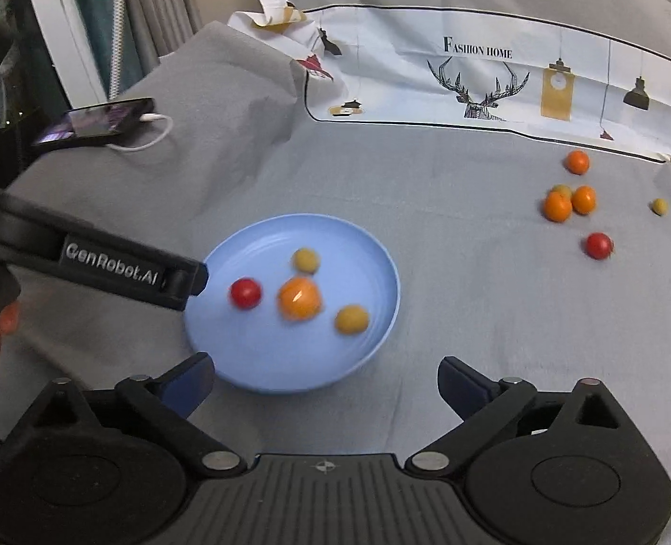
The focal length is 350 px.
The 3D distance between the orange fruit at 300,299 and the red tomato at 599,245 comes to 34.2 cm.
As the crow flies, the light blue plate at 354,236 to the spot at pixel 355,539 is 33.4 cm.
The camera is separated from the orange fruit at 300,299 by 30.8 cm.
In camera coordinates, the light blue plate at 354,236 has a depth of 36.5 cm.
